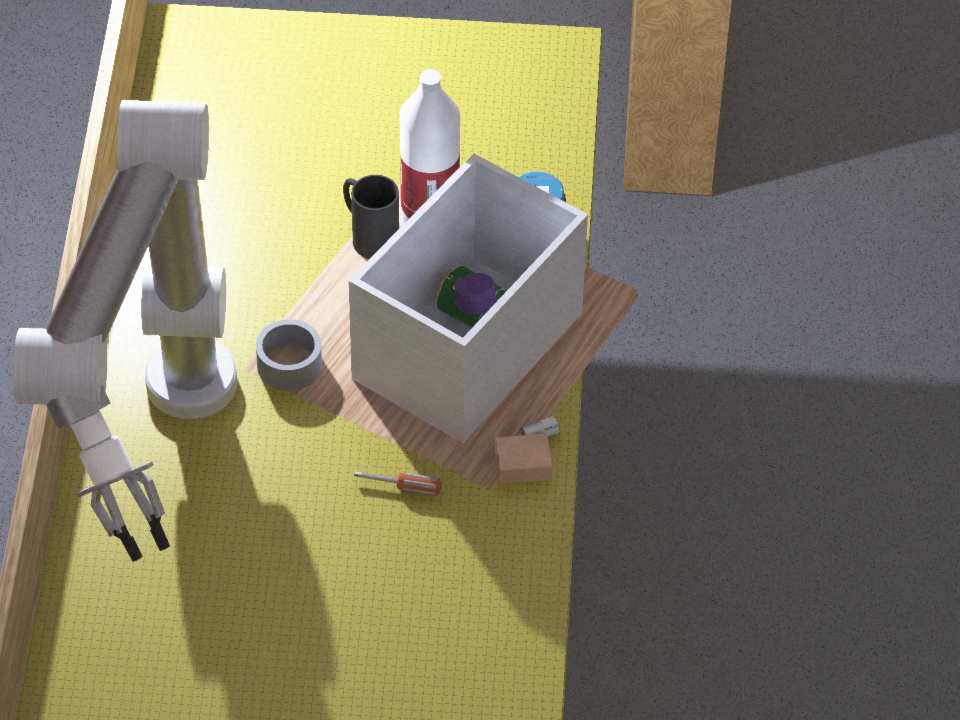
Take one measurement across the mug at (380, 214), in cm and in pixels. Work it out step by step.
Physical size ≈ 7.0 cm
Edge pixels: (352, 219), (398, 212)
Size in the image = √((398 - 352)² + (219 - 212)²) = 47 px
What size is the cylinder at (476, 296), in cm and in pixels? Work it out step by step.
Physical size ≈ 6.0 cm
Edge pixels: (472, 274), (479, 313)
Size in the image = √((479 - 472)² + (313 - 274)²) = 40 px
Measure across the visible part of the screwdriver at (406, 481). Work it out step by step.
Physical size ≈ 12.5 cm
Edge pixels: (354, 473), (440, 487)
Size in the image = √((440 - 354)² + (487 - 473)²) = 87 px
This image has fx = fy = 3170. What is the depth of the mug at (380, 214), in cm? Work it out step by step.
Distance from the camera = focal length × physical size / size in the image = 3170 × 7.0 / 47 = 472.1 cm
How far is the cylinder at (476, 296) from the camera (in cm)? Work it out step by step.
Distance from the camera = focal length × physical size / size in the image = 3170 × 6.0 / 40 = 475.5 cm
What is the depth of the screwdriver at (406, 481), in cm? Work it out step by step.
Distance from the camera = focal length × physical size / size in the image = 3170 × 12.5 / 87 = 455.5 cm
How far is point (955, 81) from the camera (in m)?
6.210
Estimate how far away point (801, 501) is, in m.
5.565
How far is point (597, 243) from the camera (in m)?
5.935
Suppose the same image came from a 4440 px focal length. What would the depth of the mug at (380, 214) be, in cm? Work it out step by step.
Distance from the camera = focal length × physical size / size in the image = 4440 × 7.0 / 47 = 661.3 cm
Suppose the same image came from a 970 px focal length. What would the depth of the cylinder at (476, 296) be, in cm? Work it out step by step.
Distance from the camera = focal length × physical size / size in the image = 970 × 6.0 / 40 = 145.5 cm
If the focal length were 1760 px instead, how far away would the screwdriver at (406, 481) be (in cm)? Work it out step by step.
Distance from the camera = focal length × physical size / size in the image = 1760 × 12.5 / 87 = 252.9 cm
